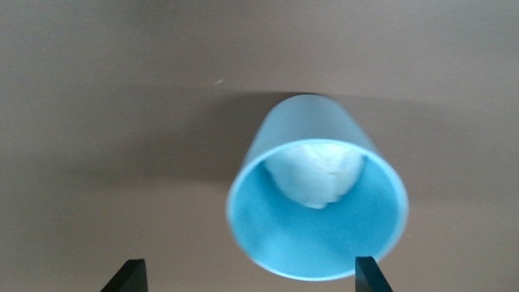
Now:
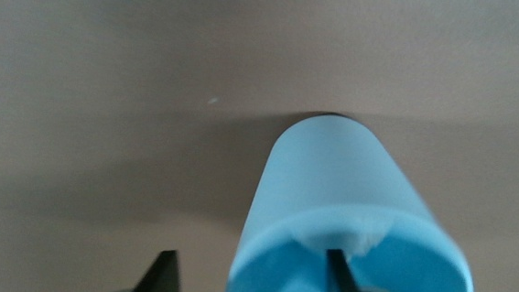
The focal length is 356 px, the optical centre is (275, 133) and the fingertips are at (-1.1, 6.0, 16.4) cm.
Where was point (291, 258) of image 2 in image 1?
[277, 206]
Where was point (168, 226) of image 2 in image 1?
[175, 189]
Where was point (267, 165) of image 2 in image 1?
[257, 134]
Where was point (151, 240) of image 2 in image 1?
[160, 201]
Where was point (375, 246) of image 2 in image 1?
[342, 194]
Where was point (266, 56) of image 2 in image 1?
[262, 47]
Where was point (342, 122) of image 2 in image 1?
[321, 100]
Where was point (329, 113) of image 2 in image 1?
[311, 93]
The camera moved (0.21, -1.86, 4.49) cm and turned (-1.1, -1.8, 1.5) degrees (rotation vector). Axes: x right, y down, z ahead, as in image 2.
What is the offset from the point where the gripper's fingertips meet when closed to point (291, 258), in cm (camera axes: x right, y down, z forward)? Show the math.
In image 1: (277, 206)
Lens distortion: small
Corrected for the turn = (277, 206) rotated by (1.1, 1.8, -1.5) degrees = (290, 199)
Disparity in y = 199 − 258 = -59 px
Pixels from centre = 199 − 133 = 66 px
Depth = (focal length × move down − pixels from centre × move ahead) ÷ disparity = (356 × (-1.86) − 66 × 4.49) ÷ (-59) = (-662.16 − 296.34) ÷ (-59) = -958.5 ÷ (-59) = 16.2 cm
Right of the camera = (x − centre x) × depth ÷ focal length = (291 − 275) × 16.2 ÷ 356 = 0.7 cm
Down from the camera = (y − centre y) × depth ÷ focal length = (258 − 133) × 16.2 ÷ 356 = 5.7 cm
Offset = (right, down, depth) − fingertips = (0.7, 5.7, 16.2) − (-1.1, 6.0, 16.4) = (1.8, -0.3, -0.2) cm
Between the fingers? yes
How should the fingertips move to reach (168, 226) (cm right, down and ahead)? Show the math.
In image 1: (175, 189)
Lens distortion: small
Corrected for the turn = (175, 189) rotated by (1.1, 1.8, -1.5) degrees = (189, 184)
Disparity in y = 184 − 226 = -42 px
Pixels from centre = 184 − 133 = 51 px
Depth = (focal length × move down − pixels from centre × move ahead) ÷ disparity = (356 × (-1.86) − 51 × 4.49) ÷ (-42) = (-662.16 − 228.99) ÷ (-42) = -891.15 ÷ (-42) = 21.2 cm
Right of the camera = (x − centre x) × depth ÷ focal length = (168 − 275) × 21.2 ÷ 356 = -6.4 cm
Down from the camera = (y − centre y) × depth ÷ focal length = (226 − 133) × 21.2 ÷ 356 = 5.5 cm
Offset = (right, down, depth) − fingertips = (-6.4, 5.5, 21.2) − (-1.1, 6.0, 16.4) = (-5.3, -0.5, 4.8) cm
Between the fingers? no
